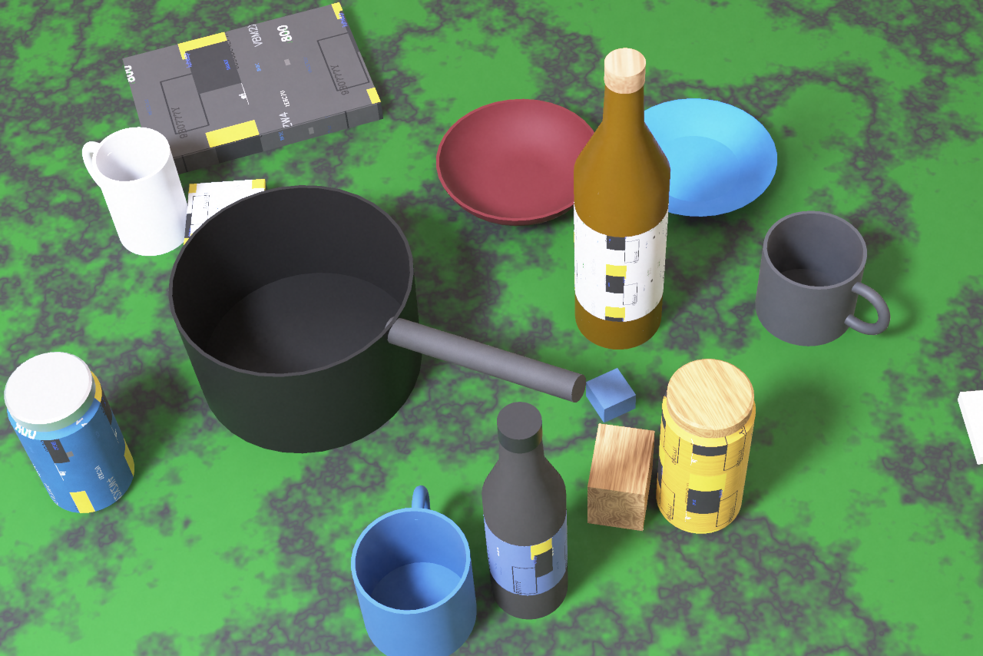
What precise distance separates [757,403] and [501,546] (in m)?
0.30

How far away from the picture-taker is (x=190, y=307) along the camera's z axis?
4.288ft

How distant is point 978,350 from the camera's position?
4.327 ft

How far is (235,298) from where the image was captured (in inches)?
54.30

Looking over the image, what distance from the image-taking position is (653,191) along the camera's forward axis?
119.1cm

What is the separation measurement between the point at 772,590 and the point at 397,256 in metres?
0.41

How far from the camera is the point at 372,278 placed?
1384 millimetres

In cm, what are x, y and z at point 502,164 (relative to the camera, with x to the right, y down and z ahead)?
(1.1, -15.5, 147.1)

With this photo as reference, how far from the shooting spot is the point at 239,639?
3.903 ft

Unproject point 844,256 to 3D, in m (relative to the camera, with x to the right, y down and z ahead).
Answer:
(0.305, -0.061, 1.337)

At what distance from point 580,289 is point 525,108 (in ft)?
0.82

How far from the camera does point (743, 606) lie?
1186 mm

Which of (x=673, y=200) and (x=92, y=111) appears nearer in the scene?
(x=673, y=200)

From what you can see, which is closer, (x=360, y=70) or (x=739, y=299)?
(x=739, y=299)

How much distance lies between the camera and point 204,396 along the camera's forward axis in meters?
1.33

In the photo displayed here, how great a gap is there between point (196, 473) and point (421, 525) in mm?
224

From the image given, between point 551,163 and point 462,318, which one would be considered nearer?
point 462,318
